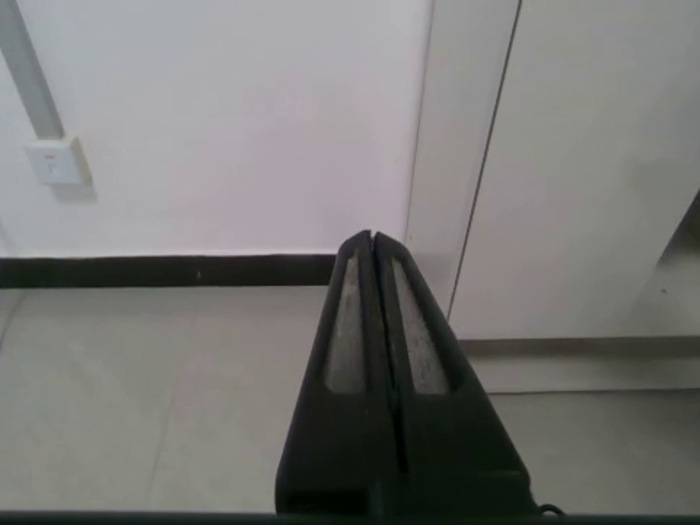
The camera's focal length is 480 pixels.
Between the spot at (248, 169) and the spot at (477, 271), the lens is nearest to the spot at (477, 271).
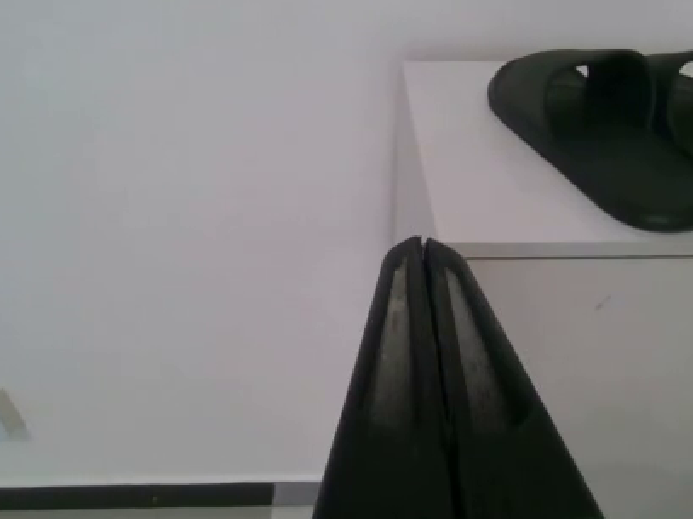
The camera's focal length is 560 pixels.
Between the spot at (16, 492) and the spot at (62, 269), the lens is nearest to the spot at (62, 269).
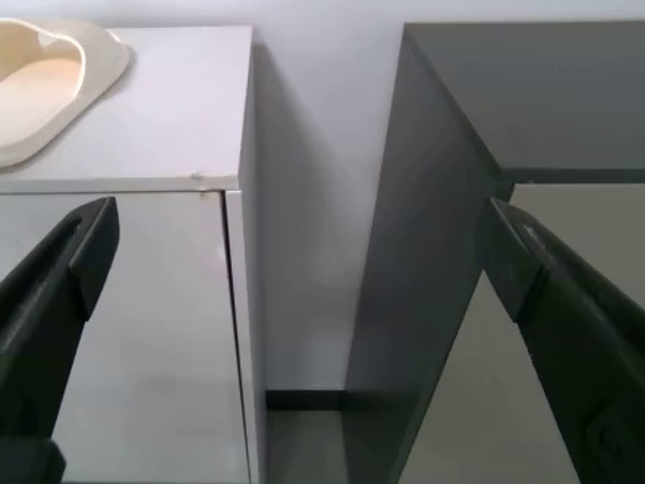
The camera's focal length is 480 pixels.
Between the spot at (628, 38) and the spot at (601, 143), the lens is nearest to the spot at (601, 143).
